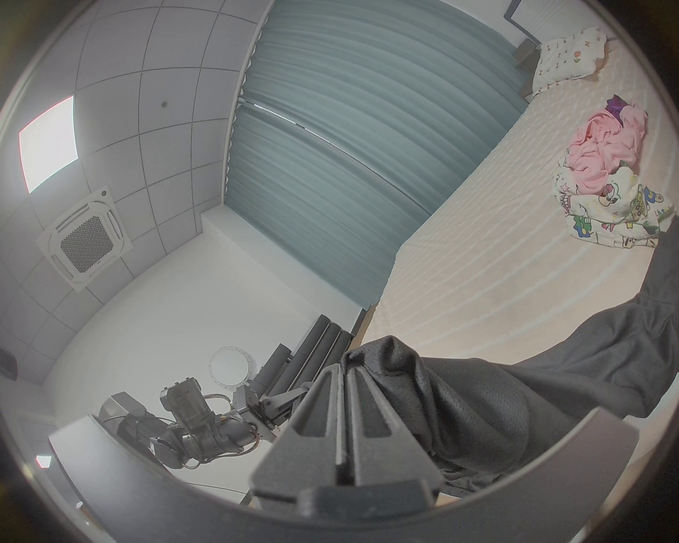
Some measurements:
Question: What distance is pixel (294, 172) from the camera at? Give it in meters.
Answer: 1.87 m

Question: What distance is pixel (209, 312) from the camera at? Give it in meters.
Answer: 2.05 m

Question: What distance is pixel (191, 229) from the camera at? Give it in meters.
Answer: 2.34 m

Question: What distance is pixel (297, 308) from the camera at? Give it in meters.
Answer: 2.55 m

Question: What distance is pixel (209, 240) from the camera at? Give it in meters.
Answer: 2.56 m

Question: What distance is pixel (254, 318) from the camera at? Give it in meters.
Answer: 2.27 m

